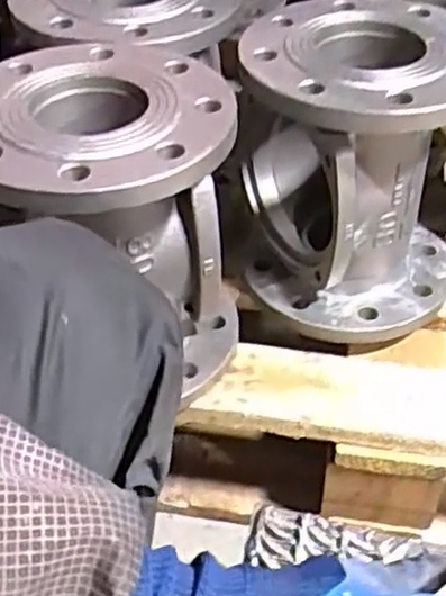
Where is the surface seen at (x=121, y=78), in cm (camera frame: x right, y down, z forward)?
(-7.2, -15.6, 56.2)

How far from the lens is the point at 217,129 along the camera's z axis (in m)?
0.510

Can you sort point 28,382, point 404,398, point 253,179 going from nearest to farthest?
point 28,382 → point 404,398 → point 253,179

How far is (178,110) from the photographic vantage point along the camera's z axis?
1.709ft

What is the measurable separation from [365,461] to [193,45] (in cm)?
35.8

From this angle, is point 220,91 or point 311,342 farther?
point 311,342

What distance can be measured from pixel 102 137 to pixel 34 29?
18.3 cm

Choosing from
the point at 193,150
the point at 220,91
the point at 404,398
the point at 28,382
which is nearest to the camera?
the point at 28,382

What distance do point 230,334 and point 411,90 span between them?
0.249 meters

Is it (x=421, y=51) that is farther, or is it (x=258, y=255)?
(x=258, y=255)

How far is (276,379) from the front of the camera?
2.114ft

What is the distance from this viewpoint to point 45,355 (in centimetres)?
29.8

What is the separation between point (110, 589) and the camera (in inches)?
9.19

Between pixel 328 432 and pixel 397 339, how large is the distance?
5.16 inches

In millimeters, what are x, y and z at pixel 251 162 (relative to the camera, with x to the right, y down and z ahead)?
(25, -120, 696)

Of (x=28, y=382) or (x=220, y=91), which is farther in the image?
(x=220, y=91)

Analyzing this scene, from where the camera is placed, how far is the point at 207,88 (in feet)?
1.776

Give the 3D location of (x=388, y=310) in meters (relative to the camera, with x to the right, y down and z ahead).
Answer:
(0.144, 0.012, 0.667)

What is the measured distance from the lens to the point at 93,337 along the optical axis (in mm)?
308

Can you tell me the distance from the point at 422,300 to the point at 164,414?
41.5 centimetres

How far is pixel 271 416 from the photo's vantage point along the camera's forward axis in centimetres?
61.5

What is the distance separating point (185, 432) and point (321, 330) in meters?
0.213

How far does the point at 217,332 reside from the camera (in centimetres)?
65.3
